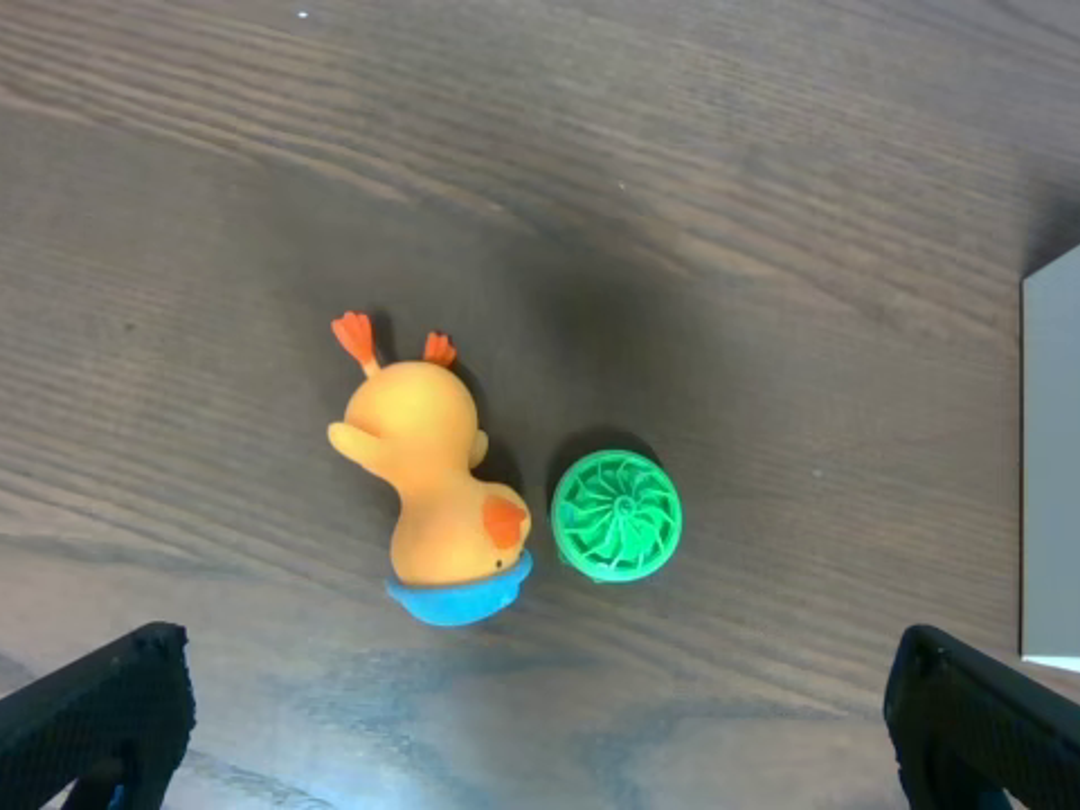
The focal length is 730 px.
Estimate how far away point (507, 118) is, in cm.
36.7
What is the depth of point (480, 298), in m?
0.34
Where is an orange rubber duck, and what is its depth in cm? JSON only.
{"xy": [412, 437], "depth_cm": 26.8}
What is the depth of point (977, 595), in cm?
31.6
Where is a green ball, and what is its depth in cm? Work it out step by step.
Pixel: (617, 509)
Endpoints: (552, 516), (682, 516)
Apparent size = 682 - 552 = 130 px
True size ~ 5.1 cm
Distance from the camera = focal length * true size / apparent size = 730 * 5.1 / 130 = 28.6 cm
